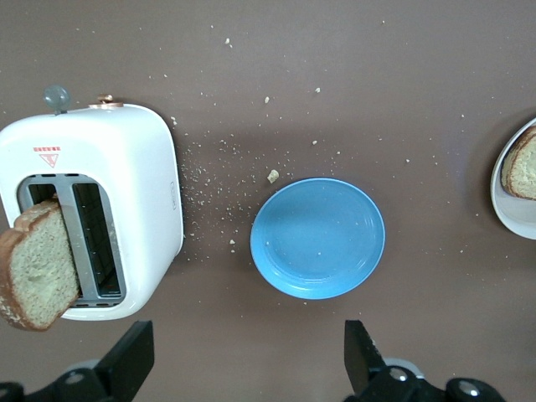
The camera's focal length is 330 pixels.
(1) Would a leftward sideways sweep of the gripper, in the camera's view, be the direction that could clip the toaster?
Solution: yes
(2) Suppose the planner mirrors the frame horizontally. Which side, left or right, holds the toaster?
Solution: right
